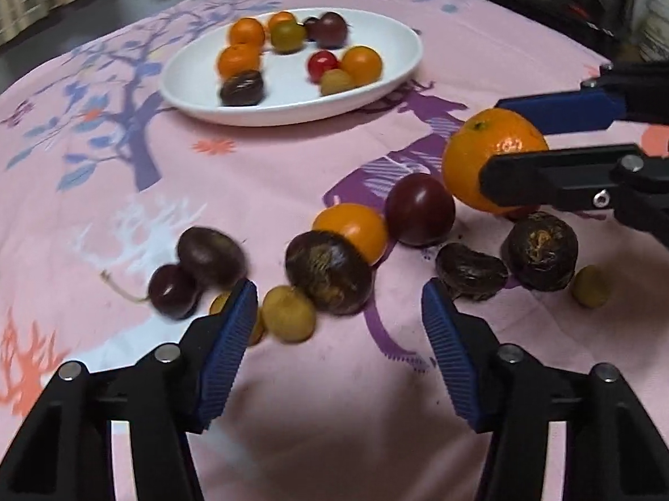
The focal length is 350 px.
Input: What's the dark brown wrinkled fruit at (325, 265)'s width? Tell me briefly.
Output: Maybe 3.0cm.
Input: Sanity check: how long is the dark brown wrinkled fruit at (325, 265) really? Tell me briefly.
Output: Roughly 4.3cm.
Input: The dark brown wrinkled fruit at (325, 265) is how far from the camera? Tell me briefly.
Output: The depth is 14.5cm.
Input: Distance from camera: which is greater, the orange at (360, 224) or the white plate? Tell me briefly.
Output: Looks like the white plate.
